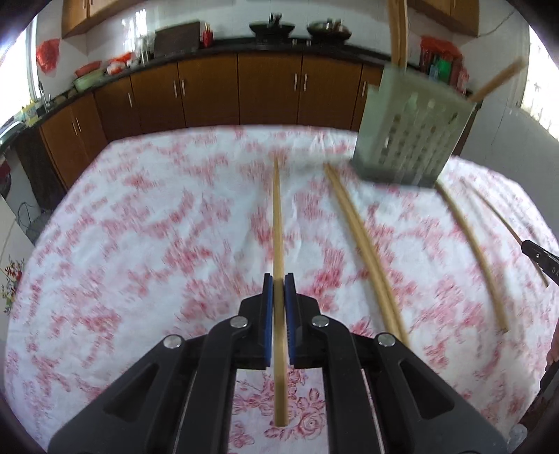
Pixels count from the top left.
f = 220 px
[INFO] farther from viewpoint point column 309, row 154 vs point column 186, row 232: Point column 309, row 154.
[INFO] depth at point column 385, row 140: 20 cm.
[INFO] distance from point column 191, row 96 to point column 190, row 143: 114 cm.
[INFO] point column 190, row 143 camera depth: 29 cm.
